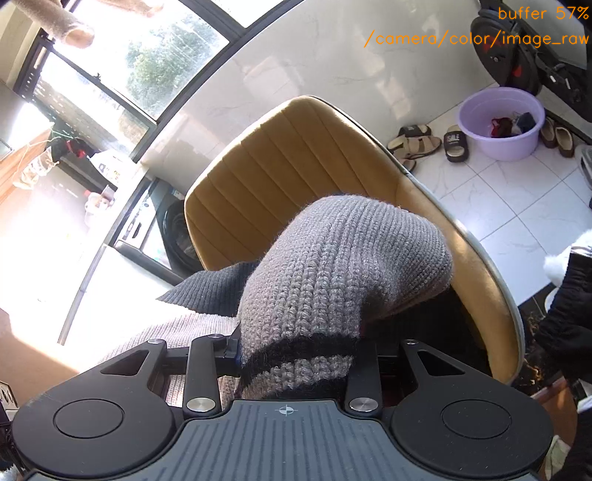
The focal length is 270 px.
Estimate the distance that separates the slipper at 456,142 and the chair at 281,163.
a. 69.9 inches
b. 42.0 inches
b.

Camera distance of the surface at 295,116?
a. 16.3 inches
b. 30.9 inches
a.

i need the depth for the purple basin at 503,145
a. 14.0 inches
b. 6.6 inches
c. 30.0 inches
c.

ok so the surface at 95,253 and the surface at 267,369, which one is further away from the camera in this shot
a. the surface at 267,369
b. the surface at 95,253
b.

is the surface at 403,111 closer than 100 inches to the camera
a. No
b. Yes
b.

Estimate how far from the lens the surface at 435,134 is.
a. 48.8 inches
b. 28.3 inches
a.

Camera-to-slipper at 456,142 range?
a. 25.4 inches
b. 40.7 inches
b.

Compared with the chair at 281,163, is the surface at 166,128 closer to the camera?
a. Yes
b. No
b.

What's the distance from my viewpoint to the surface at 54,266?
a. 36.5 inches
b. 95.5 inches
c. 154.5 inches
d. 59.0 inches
a.

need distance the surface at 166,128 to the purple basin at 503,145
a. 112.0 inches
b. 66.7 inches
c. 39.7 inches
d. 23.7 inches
b.

